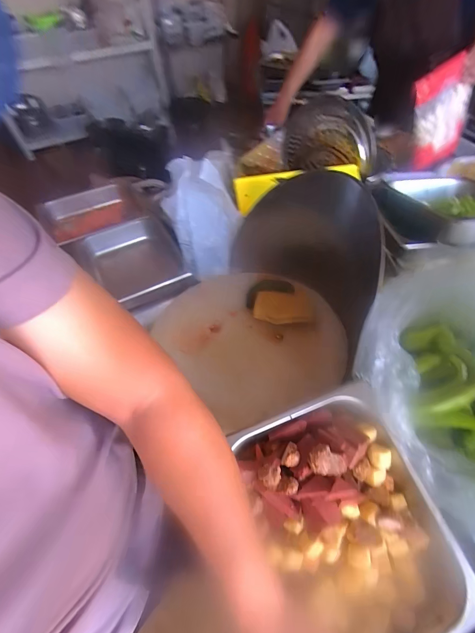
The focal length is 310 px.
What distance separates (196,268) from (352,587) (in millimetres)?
789

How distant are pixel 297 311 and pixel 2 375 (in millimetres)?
611

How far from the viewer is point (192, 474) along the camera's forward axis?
0.911 feet

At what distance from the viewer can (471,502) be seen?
32.0 centimetres

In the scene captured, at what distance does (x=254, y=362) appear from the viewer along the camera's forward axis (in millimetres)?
685

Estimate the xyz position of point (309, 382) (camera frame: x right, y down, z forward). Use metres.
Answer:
(0.158, 0.147, 0.629)

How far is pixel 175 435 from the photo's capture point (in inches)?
11.05

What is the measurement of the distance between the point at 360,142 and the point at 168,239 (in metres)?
0.64

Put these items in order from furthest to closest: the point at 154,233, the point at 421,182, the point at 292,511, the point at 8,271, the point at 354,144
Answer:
the point at 154,233, the point at 354,144, the point at 421,182, the point at 292,511, the point at 8,271

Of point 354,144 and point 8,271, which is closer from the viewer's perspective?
point 8,271

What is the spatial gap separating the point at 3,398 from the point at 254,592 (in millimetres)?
276

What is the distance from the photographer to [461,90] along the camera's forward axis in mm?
1038

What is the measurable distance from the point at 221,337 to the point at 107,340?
1.612ft

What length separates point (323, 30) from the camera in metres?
1.57

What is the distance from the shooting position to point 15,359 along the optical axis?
20.6cm

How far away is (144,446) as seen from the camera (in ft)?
0.94

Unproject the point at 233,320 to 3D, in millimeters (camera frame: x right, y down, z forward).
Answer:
(-4, 18, 777)

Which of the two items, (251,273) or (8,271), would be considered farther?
(251,273)

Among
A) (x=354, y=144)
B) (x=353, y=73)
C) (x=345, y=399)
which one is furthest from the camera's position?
(x=353, y=73)

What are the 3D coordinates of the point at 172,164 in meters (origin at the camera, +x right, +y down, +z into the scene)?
(-0.146, -0.350, 0.812)

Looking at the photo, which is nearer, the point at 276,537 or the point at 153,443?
the point at 153,443

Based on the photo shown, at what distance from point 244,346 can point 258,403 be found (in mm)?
137

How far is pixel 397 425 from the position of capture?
387 millimetres
